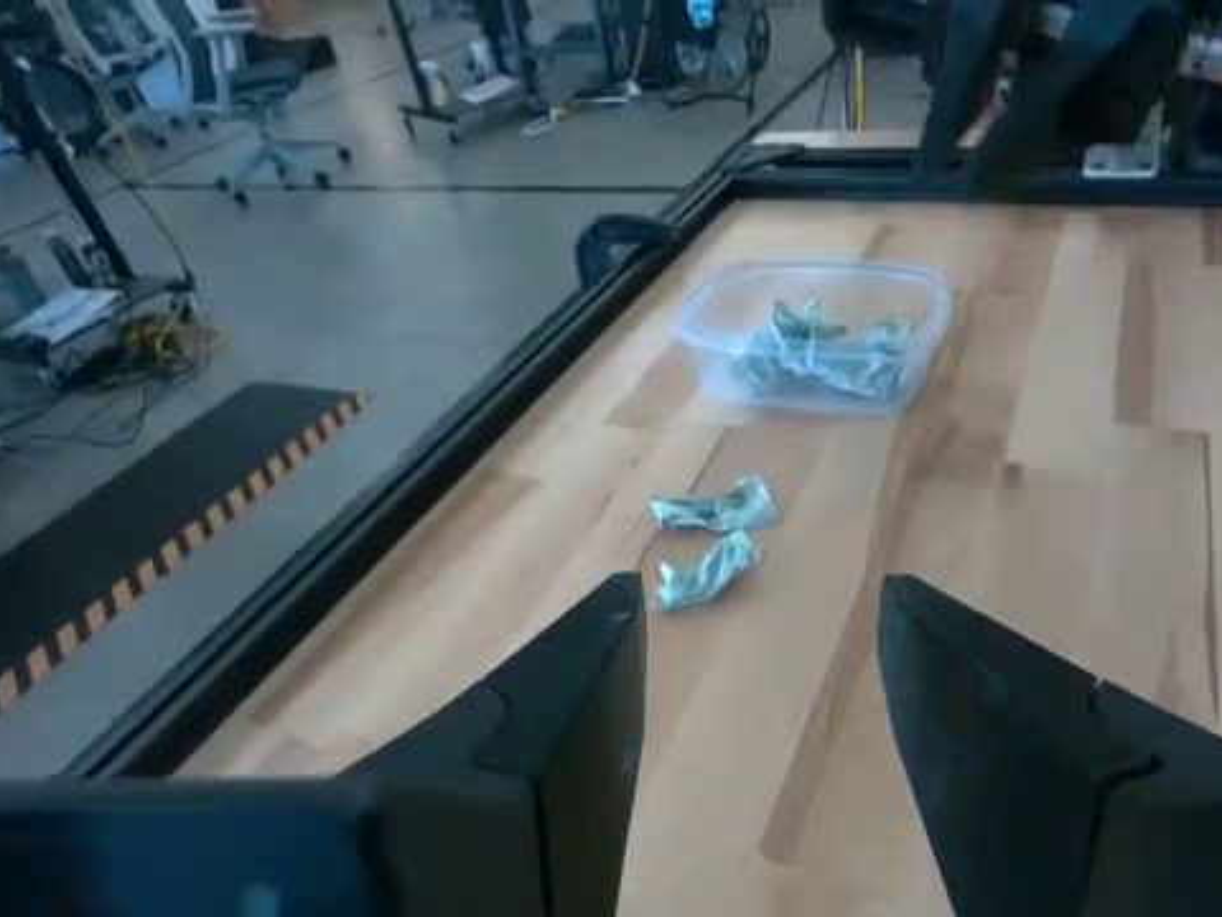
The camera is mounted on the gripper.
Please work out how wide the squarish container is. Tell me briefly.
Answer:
Somewhere near 14 cm.
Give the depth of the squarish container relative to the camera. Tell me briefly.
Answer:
Around 49 cm.
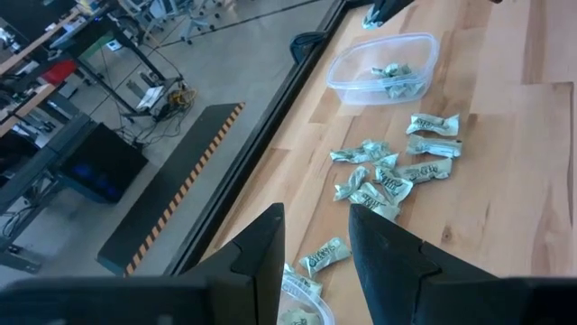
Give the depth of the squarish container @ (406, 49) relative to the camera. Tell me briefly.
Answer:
Around 43 cm.
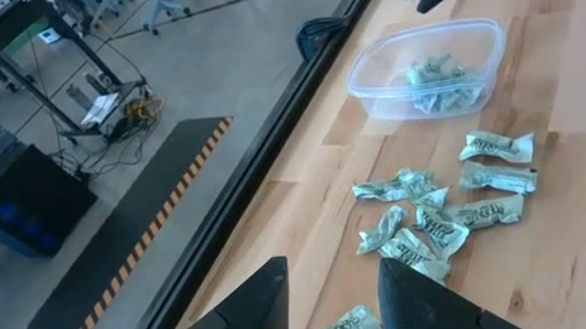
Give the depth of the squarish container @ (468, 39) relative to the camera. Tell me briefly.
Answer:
Around 42 cm.
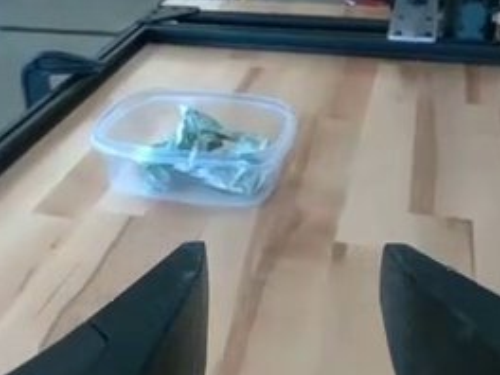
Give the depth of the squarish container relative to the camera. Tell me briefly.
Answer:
Around 44 cm.
